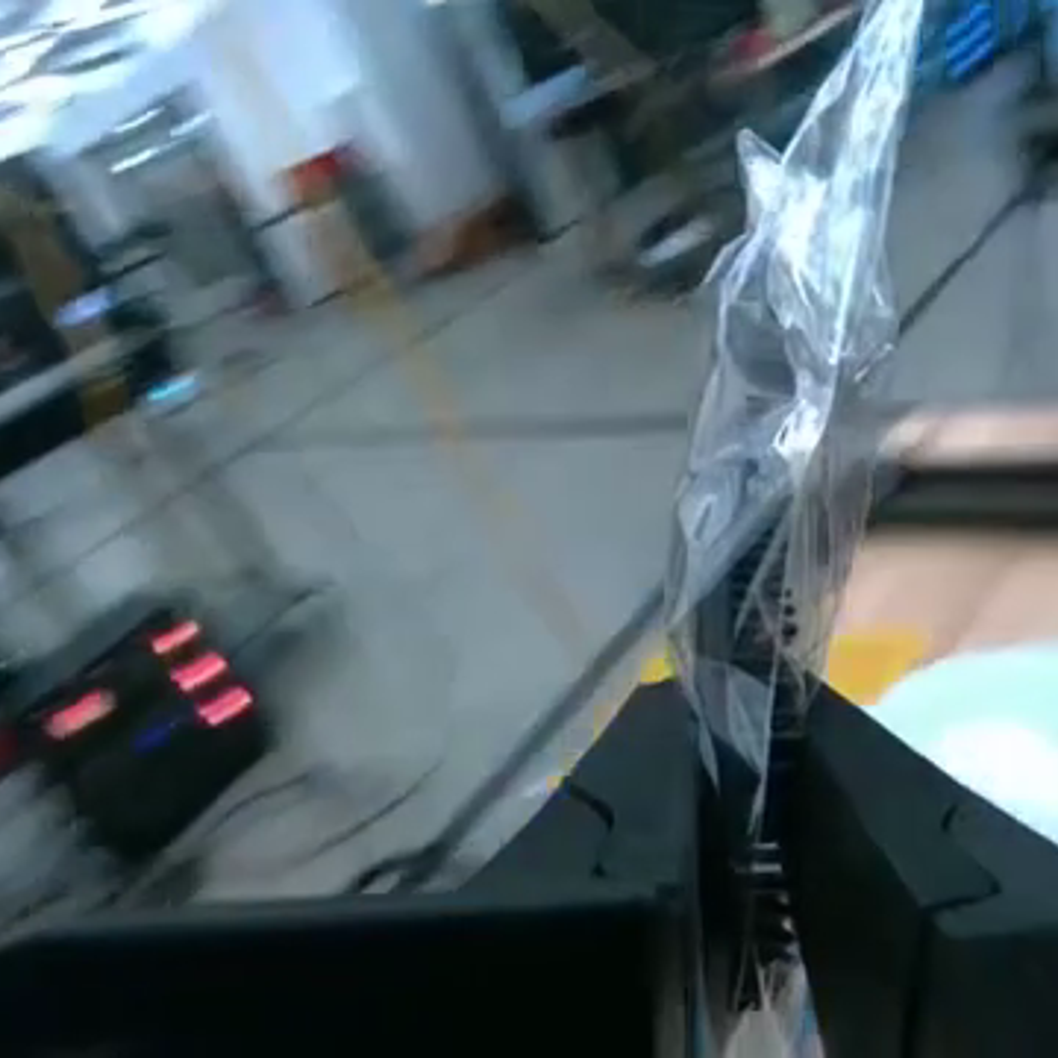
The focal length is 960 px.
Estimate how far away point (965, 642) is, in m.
0.566
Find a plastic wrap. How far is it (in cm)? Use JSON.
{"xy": [780, 459], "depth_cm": 8.8}
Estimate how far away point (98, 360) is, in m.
2.526
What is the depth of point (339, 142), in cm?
576.6
